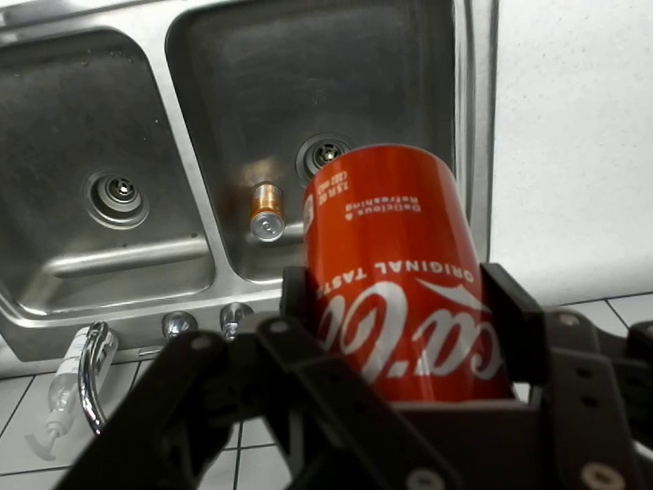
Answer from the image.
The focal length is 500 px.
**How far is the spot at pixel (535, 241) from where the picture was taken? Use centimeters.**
78.0 centimeters

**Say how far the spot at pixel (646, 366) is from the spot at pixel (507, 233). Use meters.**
0.685 meters

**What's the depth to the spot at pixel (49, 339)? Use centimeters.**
84.8 centimeters

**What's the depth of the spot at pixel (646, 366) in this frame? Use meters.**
0.117 meters

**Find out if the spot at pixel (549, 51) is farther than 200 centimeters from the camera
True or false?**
False

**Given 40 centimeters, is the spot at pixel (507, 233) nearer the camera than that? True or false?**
False

